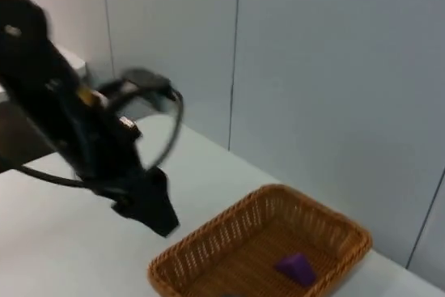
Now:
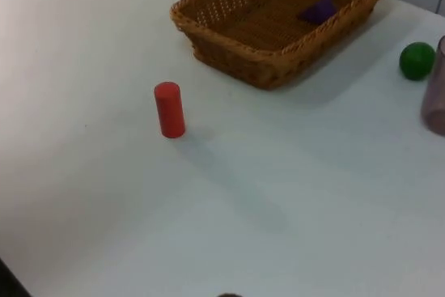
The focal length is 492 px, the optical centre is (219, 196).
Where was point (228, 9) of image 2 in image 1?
[206, 255]
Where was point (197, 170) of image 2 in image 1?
out of view
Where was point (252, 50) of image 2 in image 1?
out of view
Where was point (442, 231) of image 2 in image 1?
out of view
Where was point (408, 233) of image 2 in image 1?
out of view
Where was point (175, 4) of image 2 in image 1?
[154, 261]
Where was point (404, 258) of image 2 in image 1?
out of view
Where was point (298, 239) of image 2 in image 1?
out of view
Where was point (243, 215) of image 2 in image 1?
out of view
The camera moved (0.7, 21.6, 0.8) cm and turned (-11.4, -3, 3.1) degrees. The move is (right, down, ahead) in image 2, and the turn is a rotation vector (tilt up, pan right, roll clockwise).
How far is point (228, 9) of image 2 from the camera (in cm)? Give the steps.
In image 1: (206, 255)
Lens distortion: small
Corrected for the turn = (206, 255) rotated by (11.4, 3, -3.1) degrees = (232, 157)
Disparity in y = 157 - 9 = 148 px
Pixels from centre = 157 - 196 = -39 px
Depth = (focal length × move down - pixels from centre × move ahead) / disparity = (492 × 21.6 - (-39) × 0.8) / 148 = (10627.2 - (-31.2)) / 148 = 10658.4 / 148 = 72.0 cm
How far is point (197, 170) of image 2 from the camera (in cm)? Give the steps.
In image 1: out of view, so can't triangulate
Depth ≈ 54.8 cm
